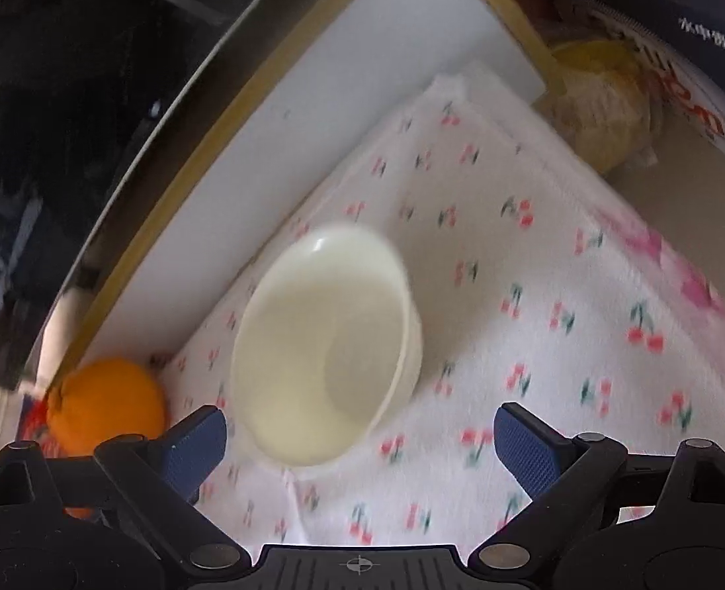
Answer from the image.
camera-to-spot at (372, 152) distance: 30.0 centimetres
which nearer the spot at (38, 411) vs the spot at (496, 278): The spot at (496, 278)
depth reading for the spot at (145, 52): 20.8 centimetres
